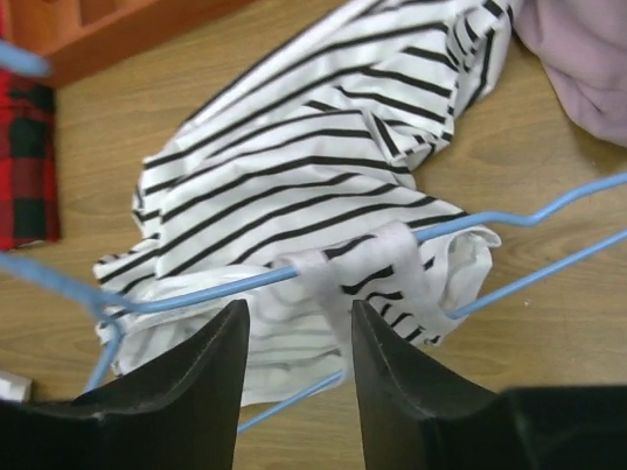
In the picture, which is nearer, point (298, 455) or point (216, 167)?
point (216, 167)

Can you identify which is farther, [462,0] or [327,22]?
[327,22]

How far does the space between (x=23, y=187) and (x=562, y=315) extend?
1.544 feet

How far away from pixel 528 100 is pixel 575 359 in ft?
0.552

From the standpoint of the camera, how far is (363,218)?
31.5 cm

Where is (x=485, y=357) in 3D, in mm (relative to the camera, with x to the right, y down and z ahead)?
(115, 82, 301)

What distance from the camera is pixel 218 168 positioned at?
1.042 ft

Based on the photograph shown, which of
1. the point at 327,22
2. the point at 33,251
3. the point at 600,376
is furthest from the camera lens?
the point at 33,251

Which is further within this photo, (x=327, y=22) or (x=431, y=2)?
(x=327, y=22)

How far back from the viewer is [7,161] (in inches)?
17.47

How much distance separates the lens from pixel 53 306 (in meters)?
0.456

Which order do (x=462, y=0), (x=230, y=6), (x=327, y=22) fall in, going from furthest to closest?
(x=230, y=6)
(x=327, y=22)
(x=462, y=0)

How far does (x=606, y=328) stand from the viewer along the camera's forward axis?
0.275m

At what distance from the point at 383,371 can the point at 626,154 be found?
270 millimetres

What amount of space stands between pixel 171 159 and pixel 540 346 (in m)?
0.303

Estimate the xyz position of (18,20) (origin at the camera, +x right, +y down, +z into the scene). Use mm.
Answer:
(-275, -200, 432)

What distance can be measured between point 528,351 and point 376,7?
0.259 metres

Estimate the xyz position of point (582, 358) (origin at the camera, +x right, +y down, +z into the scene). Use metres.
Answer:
(0.168, 0.077, 0.280)

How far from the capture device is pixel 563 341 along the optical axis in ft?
0.931

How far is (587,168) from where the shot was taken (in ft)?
0.929

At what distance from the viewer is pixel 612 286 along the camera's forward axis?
0.275 meters

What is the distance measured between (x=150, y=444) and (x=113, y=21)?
398mm

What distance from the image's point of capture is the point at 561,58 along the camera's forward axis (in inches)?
10.79
